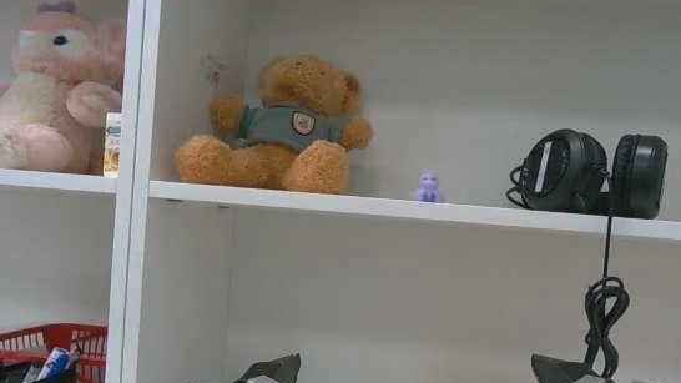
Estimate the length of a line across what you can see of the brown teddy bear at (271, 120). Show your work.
True size ≈ 22.1 cm
Endpoints: (211, 116), (371, 128)
Size in the image = √((371 - 211)² + (128 - 116)²) = 160 px
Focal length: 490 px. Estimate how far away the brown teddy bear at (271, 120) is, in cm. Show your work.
Distance = focal length × true size / size in the image = 490 × 22.1 / 160 = 67.7 cm
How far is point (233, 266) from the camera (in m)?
0.780
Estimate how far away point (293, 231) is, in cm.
76.9
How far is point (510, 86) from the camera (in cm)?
73.8
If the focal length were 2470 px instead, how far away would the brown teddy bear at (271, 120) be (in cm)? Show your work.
Distance = focal length × true size / size in the image = 2470 × 22.1 / 160 = 341.2 cm
